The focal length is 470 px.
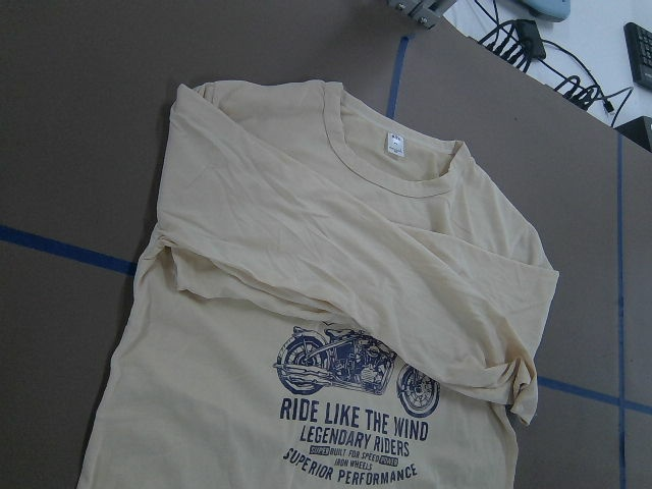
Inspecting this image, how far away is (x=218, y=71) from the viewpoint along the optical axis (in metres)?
0.432

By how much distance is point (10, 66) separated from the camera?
1.152ft

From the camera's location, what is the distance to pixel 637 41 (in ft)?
3.261

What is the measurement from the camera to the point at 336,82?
0.491 meters

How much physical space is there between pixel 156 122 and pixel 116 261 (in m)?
0.121

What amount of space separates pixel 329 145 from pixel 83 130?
218mm

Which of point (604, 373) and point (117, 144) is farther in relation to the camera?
point (604, 373)

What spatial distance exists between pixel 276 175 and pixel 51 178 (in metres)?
0.180

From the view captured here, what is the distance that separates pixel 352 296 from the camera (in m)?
0.437

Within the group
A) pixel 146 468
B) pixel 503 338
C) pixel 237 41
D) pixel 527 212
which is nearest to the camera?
pixel 146 468

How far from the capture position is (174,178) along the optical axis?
38.8 cm

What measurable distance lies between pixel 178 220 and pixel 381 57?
30.0 cm

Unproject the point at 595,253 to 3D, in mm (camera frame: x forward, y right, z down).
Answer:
(634, 360, 8)

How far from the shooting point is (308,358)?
411 millimetres

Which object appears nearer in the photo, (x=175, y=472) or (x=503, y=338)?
(x=175, y=472)

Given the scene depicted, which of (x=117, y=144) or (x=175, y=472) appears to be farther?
(x=117, y=144)

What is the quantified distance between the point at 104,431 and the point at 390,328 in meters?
0.249

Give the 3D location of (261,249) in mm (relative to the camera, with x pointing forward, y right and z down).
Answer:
(410, -56, 2)

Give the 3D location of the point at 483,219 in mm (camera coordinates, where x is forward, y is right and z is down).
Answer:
(547, 181, -32)

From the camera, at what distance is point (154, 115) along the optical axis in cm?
39.5

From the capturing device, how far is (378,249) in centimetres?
46.6

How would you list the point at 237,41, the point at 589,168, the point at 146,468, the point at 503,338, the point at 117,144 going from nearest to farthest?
the point at 146,468 < the point at 117,144 < the point at 237,41 < the point at 503,338 < the point at 589,168

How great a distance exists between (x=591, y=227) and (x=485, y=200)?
0.197 metres
